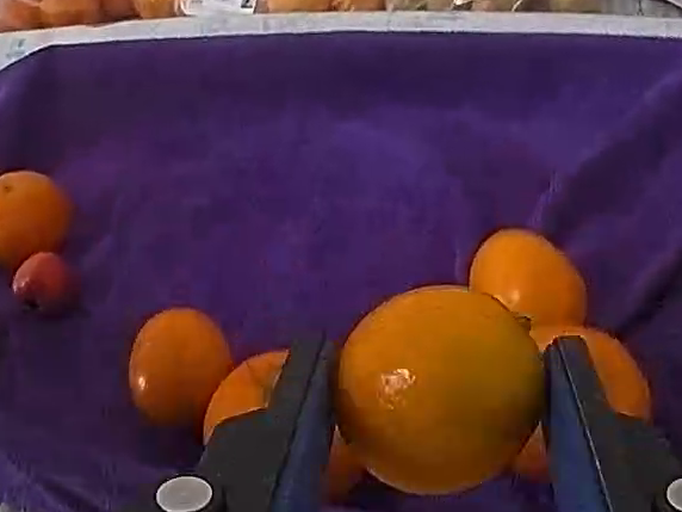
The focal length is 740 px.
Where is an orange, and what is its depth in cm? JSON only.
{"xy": [440, 377], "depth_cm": 10.3}
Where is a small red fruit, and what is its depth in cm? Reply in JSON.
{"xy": [43, 281], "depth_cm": 22.9}
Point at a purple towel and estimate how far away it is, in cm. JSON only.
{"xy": [276, 183], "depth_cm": 28.2}
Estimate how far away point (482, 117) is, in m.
0.291
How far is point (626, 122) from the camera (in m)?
0.266
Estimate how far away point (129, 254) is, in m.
0.258
